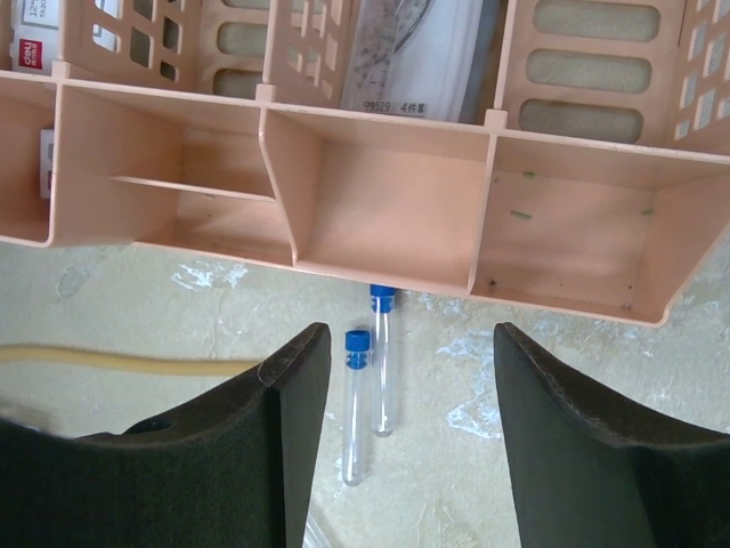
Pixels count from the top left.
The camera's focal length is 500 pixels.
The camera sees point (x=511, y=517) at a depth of 25.6 centimetres.
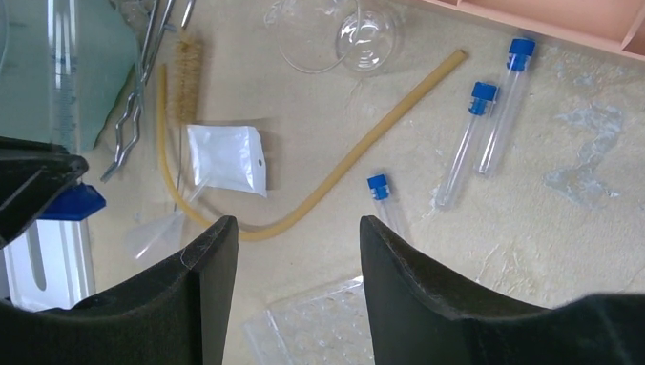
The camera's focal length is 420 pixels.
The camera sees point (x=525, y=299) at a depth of 27.0 centimetres.
